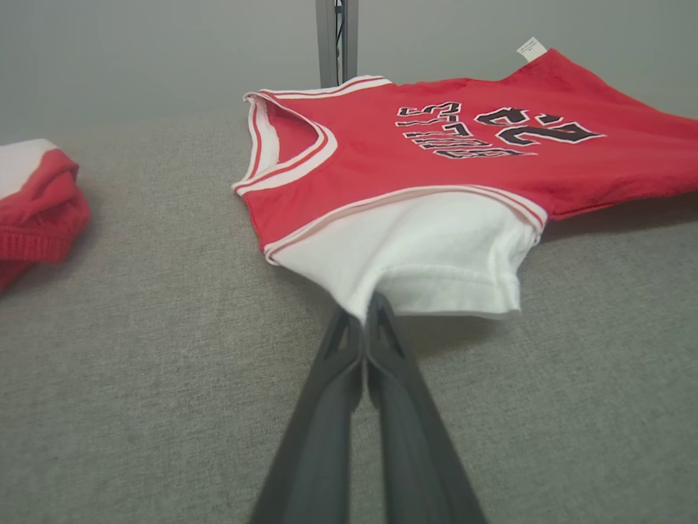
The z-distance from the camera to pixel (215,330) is 17.7 centimeters.
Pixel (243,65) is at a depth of 61.8 centimeters.
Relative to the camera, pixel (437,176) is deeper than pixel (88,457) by 8.8 centimeters.
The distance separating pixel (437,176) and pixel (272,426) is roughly 17.3 centimeters.
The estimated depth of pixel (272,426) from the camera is 14.8 centimeters.
